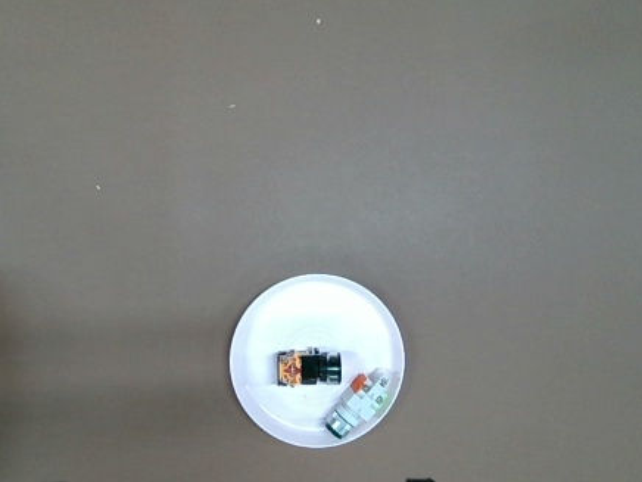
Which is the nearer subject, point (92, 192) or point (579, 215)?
point (92, 192)

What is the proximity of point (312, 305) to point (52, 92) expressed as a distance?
360 millimetres

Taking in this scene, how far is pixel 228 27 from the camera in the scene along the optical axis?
2.024 feet

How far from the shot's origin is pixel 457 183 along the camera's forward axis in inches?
24.92

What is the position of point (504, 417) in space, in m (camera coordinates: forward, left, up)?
(0.628, -0.200, -0.194)

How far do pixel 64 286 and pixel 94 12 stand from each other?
0.294 metres

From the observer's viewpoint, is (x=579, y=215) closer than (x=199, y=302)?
No

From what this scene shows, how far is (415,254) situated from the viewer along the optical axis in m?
0.626

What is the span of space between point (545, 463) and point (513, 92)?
40.7 cm

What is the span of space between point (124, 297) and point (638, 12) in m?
0.632

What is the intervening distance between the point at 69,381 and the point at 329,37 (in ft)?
1.518

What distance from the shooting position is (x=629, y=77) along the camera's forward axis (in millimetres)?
654

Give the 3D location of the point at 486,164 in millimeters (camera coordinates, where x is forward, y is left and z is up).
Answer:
(637, -177, 81)

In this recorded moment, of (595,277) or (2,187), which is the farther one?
(595,277)

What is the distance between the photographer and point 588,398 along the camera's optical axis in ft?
2.091

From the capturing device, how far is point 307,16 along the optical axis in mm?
625

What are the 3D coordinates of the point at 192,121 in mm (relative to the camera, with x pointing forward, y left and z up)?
(610, 138, 127)

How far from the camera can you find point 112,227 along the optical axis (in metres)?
0.598

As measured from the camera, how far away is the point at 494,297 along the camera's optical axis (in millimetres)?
632

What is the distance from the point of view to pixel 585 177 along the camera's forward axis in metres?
0.646

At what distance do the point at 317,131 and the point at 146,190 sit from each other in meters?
0.193
